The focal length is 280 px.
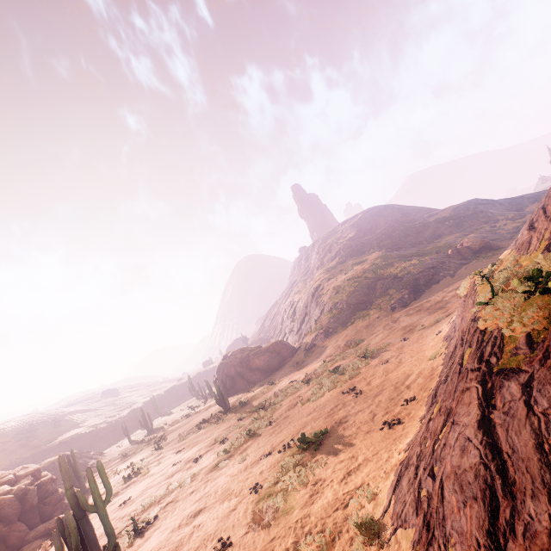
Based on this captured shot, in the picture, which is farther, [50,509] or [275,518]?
[50,509]

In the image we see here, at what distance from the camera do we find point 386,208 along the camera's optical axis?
7481cm

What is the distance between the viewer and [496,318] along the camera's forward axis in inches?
199

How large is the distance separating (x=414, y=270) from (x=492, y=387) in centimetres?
3512

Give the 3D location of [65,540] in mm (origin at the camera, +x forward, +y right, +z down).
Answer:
(9727, -7432, 9347)

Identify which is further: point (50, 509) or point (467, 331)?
point (50, 509)

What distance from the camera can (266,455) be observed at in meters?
11.4

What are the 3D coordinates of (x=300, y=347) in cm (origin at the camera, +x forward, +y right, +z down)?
(3441, 317, 898)

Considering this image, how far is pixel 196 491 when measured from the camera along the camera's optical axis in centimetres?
1154

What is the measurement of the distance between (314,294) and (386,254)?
15.1 m

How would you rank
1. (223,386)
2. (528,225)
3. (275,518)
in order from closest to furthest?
(275,518), (528,225), (223,386)

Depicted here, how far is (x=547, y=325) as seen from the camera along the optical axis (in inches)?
162

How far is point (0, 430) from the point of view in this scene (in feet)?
198

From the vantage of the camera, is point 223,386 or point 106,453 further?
point 106,453

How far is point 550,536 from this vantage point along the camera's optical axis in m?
2.94

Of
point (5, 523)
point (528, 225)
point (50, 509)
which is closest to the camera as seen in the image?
point (528, 225)

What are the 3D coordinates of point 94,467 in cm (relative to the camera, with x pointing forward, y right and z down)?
(3112, -2047, 2174)

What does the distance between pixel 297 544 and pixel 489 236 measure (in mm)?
49147

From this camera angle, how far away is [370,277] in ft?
131

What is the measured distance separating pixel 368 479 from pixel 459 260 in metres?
36.4

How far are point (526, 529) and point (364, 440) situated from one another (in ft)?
20.1

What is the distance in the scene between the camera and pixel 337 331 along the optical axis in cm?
3234

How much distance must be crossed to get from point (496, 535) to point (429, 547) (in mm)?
1226
